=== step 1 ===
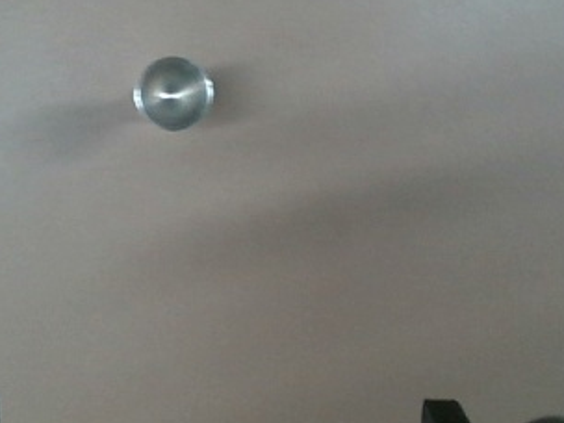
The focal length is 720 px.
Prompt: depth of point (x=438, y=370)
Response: Maybe 649mm.

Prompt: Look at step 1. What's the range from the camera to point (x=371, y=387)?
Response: It's roughly 637mm from the lens.

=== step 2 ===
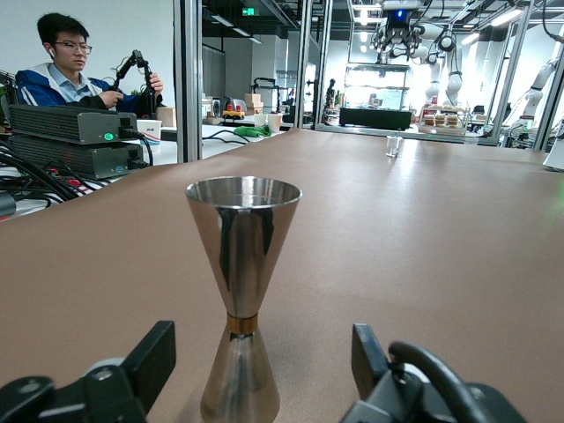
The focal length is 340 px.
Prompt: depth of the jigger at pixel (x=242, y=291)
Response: It's about 146mm away.

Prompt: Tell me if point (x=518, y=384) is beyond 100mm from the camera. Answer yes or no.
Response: Yes.

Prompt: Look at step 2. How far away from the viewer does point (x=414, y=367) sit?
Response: I'd say 113mm.

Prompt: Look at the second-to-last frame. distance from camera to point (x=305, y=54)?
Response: That's 587mm.

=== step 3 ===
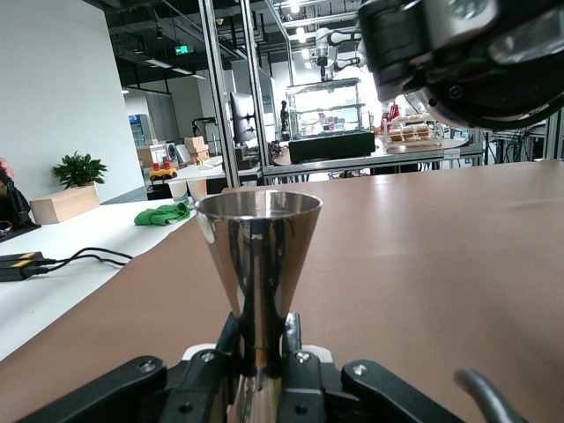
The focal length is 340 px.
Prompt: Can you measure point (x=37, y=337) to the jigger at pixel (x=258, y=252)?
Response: It comes to 512mm.

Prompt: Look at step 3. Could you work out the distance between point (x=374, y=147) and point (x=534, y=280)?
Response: approx 1563mm

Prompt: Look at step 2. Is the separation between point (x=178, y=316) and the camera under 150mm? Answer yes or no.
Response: No.

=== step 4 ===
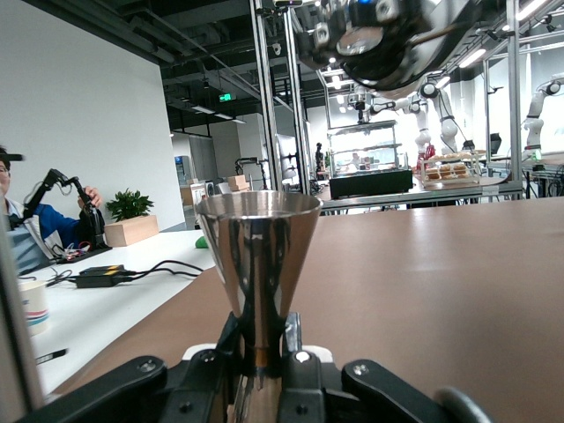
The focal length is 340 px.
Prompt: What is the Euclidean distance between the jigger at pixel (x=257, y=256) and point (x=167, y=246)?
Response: Somewhere around 1226mm.

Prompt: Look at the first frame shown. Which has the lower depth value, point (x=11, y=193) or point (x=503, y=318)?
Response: Point (x=11, y=193) sits closer.

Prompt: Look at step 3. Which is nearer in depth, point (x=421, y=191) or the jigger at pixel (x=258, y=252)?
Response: That's the jigger at pixel (x=258, y=252).

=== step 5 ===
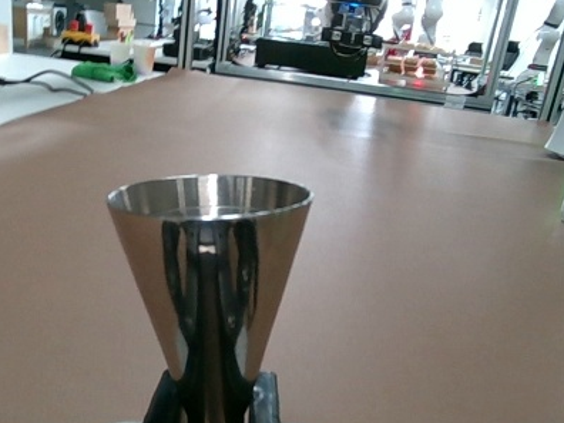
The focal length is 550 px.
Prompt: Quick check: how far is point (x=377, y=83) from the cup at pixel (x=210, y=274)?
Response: About 2448mm.

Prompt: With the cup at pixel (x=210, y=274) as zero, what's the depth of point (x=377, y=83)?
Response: It's 2341mm farther away.

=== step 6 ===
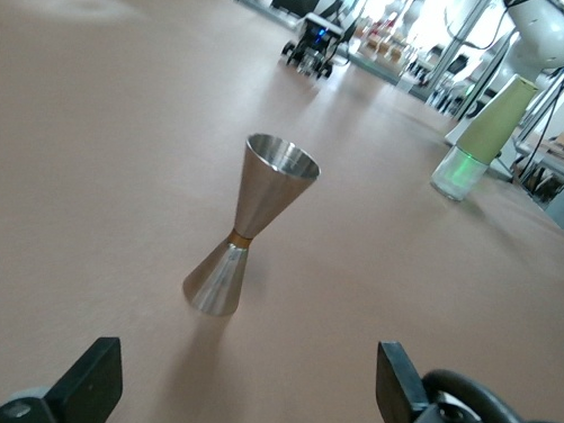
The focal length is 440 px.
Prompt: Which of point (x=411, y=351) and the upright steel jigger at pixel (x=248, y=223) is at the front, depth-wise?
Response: It's the upright steel jigger at pixel (x=248, y=223).

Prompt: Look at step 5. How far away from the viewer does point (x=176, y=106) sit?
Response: Roughly 1132mm.

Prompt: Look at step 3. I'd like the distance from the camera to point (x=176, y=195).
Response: That's 1269mm.

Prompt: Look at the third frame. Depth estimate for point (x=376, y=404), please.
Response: I'd estimate 97mm.

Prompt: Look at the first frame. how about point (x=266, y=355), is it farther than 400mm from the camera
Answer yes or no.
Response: Yes.

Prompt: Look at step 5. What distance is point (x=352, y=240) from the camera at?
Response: Maybe 525mm.

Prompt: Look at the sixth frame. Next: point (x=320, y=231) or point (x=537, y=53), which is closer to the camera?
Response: Point (x=320, y=231) is the nearer one.

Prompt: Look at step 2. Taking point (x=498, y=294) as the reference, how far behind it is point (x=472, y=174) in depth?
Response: Point (x=472, y=174) is farther by 583mm.

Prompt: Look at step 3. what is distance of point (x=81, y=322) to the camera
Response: It's about 491mm away.

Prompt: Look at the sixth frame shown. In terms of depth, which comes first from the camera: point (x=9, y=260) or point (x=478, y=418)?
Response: It looks like point (x=478, y=418) is nearer.

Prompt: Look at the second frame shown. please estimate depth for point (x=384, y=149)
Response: The depth is 1269mm.

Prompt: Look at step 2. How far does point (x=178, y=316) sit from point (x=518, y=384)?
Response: Estimated: 226mm.

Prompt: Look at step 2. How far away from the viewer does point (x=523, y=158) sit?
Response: 1251mm.

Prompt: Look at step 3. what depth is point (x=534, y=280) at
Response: The camera is 450mm from point (x=534, y=280).

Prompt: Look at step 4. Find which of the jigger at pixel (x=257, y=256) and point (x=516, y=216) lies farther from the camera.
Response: Point (x=516, y=216).

